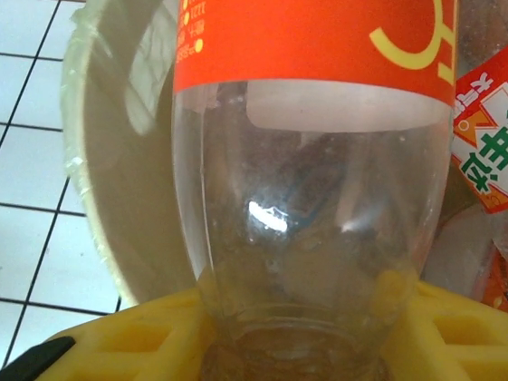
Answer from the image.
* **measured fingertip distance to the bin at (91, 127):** 8.8 centimetres
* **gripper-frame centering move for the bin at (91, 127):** left 6.9 centimetres and up 3.1 centimetres
